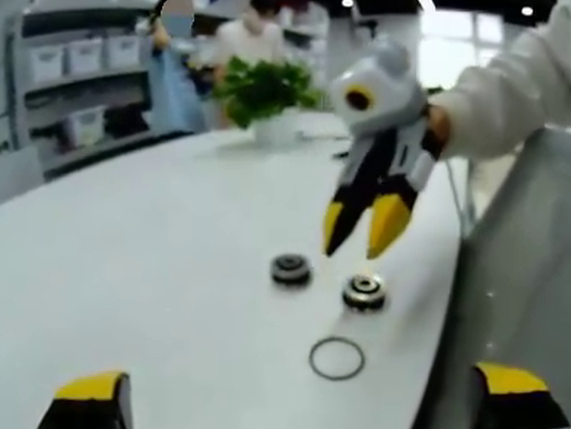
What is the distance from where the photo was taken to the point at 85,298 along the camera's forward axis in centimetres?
29.6

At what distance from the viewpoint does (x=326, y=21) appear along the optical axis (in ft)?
13.87

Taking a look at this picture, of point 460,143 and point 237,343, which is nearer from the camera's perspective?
point 237,343

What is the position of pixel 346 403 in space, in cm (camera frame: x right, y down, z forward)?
(4.2, 13.0, 18.3)

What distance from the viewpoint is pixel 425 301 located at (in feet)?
0.91

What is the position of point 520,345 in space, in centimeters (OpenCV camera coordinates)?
(16.8, 9.2, 16.0)

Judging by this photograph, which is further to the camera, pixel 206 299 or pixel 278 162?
pixel 278 162

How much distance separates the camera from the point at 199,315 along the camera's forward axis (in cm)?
27.5

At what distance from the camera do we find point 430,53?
13.518 ft

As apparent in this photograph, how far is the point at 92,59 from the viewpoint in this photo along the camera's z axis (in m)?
1.70

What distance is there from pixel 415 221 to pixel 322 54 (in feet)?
15.18

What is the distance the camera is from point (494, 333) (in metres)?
0.20

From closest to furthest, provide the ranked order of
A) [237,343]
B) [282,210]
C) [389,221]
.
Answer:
[389,221]
[237,343]
[282,210]

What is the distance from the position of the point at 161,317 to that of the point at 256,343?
101mm

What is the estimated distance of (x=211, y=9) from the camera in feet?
8.01

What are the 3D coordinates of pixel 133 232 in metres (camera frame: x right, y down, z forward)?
(-0.241, 0.027, 0.451)

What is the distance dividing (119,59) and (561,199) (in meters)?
2.49

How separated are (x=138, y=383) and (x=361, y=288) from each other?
0.696 feet

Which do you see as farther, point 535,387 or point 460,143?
point 460,143

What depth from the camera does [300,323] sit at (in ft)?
0.86

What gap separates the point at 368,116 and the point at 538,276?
203 mm

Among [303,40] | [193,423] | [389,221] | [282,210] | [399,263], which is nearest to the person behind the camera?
[193,423]

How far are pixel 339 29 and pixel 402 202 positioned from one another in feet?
17.99
